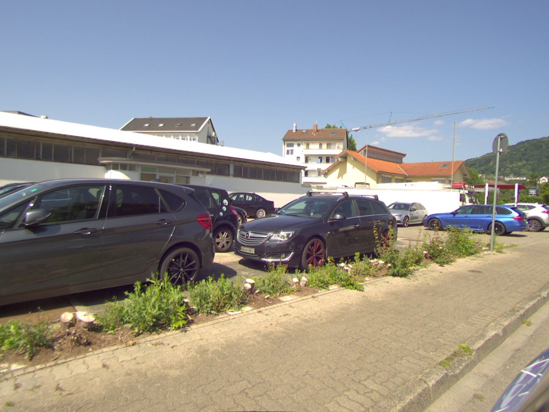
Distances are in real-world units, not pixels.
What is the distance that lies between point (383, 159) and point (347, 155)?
21.1 ft

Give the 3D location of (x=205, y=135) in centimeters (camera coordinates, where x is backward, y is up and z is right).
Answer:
(-7890, 1583, -1631)

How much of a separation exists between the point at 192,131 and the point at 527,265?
73345 millimetres

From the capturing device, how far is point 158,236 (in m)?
4.65

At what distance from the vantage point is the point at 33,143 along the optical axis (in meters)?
14.4

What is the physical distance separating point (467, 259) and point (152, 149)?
15.5 metres

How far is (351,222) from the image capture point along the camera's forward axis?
749 cm

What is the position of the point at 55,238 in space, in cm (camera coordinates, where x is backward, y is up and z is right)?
(-378, -35, -250)

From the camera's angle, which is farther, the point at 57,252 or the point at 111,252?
the point at 111,252

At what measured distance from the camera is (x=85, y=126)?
60.4ft

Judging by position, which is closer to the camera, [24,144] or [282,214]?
[282,214]

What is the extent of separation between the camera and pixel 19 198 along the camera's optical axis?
3660mm

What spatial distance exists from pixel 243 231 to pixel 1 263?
3.98 meters

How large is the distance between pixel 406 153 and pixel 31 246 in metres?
60.9

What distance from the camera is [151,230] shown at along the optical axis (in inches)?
181

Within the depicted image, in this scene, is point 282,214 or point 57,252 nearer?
point 57,252

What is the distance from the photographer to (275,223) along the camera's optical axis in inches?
261

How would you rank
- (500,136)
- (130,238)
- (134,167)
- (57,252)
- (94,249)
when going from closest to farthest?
(57,252), (94,249), (130,238), (500,136), (134,167)

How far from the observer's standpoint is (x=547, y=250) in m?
10.7

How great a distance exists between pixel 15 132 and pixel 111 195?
44.1 feet

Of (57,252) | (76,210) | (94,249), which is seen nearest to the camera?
(57,252)

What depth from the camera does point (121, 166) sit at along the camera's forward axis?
49.0ft

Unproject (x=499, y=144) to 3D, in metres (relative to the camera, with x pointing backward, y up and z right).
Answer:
(-9.80, 1.66, 6.26)
